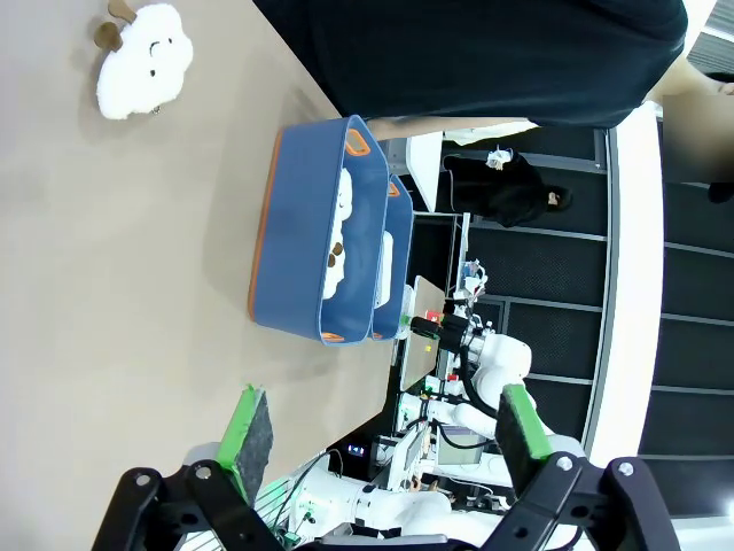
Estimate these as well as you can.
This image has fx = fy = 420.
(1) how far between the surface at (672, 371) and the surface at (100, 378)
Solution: 471.7 cm
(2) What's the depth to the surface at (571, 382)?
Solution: 393.3 cm
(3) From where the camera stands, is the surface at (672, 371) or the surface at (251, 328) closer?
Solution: the surface at (251, 328)
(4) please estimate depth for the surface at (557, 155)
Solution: 394.0 cm
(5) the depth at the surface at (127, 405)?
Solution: 30.4 cm
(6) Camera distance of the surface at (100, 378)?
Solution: 27.4 cm
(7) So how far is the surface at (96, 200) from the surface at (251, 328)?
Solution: 26.5 cm
